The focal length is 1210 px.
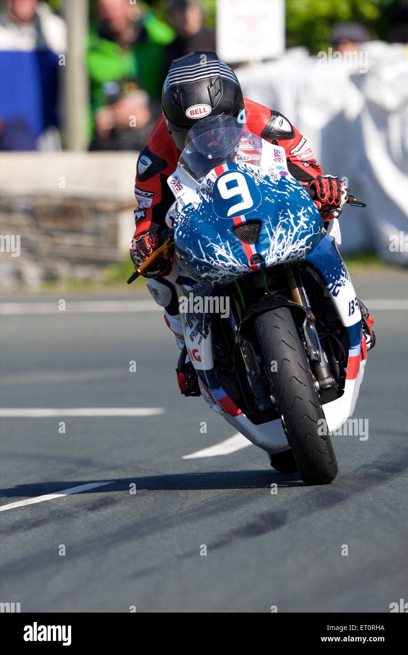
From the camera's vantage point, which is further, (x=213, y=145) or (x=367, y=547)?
(x=213, y=145)

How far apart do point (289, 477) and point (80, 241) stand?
8.55 meters

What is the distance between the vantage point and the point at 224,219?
482 cm

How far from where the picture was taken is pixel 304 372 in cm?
477

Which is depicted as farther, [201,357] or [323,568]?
[201,357]

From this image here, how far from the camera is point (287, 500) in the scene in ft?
16.4

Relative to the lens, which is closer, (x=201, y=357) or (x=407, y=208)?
(x=201, y=357)

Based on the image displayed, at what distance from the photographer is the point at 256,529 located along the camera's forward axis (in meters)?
4.54

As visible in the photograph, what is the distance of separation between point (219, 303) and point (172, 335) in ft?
20.9

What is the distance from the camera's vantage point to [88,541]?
15.1 feet

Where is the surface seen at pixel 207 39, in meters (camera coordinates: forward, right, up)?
(14.35, 0.04, 3.42)

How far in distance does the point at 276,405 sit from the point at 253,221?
29.9 inches

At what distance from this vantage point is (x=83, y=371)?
1020 centimetres

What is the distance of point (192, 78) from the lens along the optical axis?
202 inches

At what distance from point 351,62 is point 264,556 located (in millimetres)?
10276

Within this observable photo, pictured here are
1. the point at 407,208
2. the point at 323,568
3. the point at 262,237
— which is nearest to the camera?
the point at 323,568

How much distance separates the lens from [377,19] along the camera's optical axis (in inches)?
837

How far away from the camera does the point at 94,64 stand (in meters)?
14.9

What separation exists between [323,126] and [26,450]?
7.60m

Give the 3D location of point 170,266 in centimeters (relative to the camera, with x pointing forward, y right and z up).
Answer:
(533, -15, 27)

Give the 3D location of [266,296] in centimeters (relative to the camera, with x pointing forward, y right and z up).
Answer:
(491, 26, 13)

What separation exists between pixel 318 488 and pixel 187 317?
94cm

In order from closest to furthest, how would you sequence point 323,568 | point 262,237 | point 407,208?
1. point 323,568
2. point 262,237
3. point 407,208
